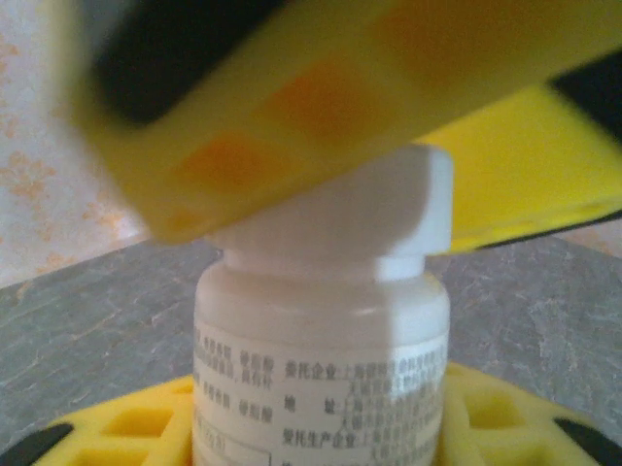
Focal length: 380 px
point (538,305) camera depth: 38.5 centimeters.
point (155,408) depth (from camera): 7.1 centimeters.
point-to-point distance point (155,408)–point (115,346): 29.9 centimeters.
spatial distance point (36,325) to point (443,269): 42.1 centimeters.
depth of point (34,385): 29.1 centimeters.
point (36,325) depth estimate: 35.0 centimeters.
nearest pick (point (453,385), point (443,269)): Point (453,385).
